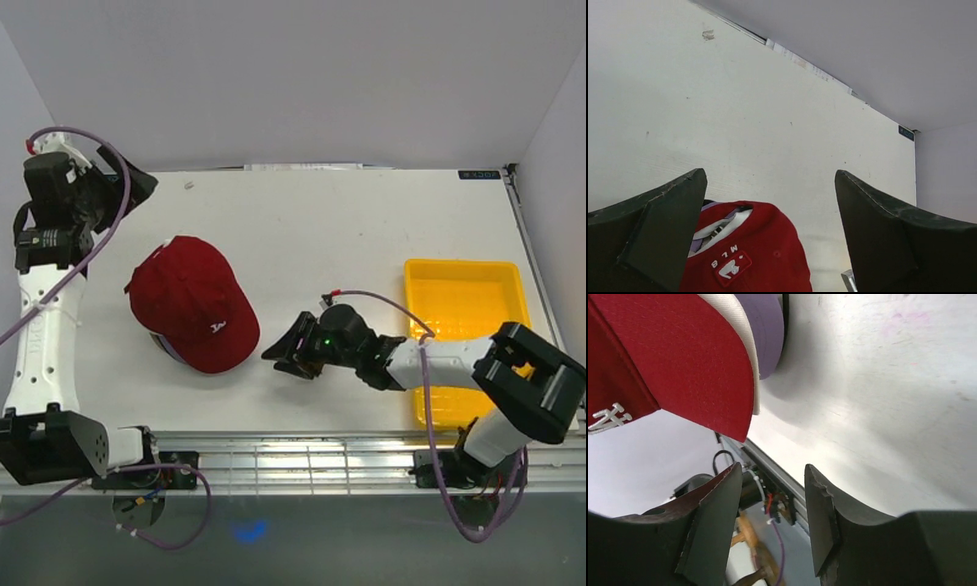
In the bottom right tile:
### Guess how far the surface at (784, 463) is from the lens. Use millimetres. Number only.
336

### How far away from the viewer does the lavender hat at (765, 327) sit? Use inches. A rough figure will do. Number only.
7

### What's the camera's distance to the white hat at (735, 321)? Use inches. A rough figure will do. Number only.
5

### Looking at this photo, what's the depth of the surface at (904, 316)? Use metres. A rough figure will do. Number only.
0.12

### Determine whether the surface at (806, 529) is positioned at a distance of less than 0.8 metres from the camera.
yes

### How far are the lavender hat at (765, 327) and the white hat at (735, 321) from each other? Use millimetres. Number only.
69

